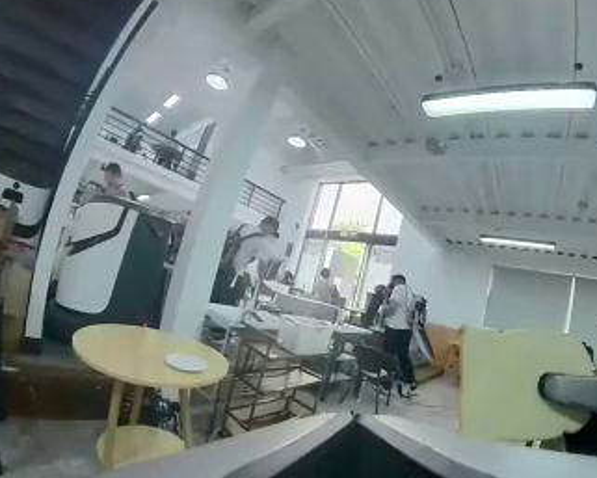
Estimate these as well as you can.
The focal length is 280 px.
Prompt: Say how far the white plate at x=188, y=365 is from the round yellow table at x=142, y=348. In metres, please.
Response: It comes to 0.209 m.

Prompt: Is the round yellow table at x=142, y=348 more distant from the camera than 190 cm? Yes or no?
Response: No

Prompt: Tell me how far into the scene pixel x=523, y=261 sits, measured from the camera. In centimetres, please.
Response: It's about 406.1 cm away.

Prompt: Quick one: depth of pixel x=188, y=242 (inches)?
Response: Roughly 74.0 in.

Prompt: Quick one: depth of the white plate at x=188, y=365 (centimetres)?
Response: That's 94.2 cm.

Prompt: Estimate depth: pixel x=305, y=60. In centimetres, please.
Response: Looks like 221.2 cm.

